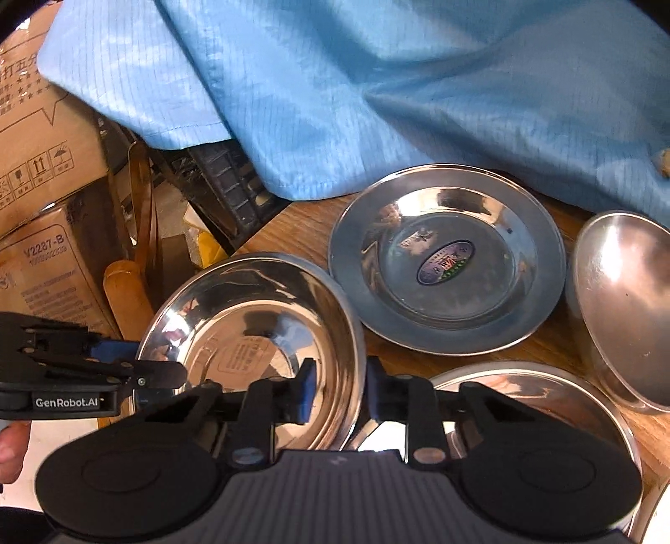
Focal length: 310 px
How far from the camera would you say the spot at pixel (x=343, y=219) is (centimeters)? 21.7 centimeters from the camera.
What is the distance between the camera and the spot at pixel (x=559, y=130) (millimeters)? Looks like 160 millimeters.
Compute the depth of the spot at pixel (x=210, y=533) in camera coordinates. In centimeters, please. It's roughly 3.3 centimeters from the lens.
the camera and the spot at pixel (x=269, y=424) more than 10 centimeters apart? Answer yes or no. No.
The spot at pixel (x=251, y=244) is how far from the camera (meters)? Depth: 0.261 meters.
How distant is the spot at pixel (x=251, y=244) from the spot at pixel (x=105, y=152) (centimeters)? roughly 18.4 centimeters
